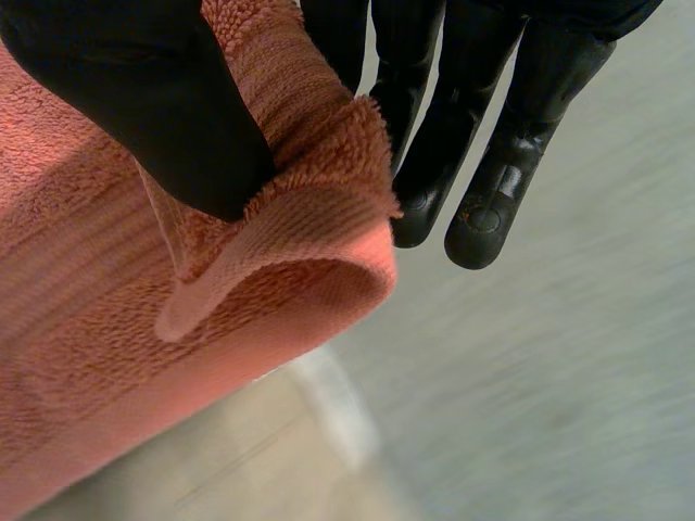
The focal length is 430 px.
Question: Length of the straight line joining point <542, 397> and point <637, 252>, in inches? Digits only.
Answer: 8.9

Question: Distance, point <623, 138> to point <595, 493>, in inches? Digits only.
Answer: 18.6

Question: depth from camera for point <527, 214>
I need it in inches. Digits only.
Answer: 21.4

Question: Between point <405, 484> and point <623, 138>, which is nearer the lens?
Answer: point <623, 138>

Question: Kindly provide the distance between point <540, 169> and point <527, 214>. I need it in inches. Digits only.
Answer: 2.2

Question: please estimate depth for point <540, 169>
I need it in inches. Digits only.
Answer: 20.8

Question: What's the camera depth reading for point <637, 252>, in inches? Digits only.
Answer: 20.3

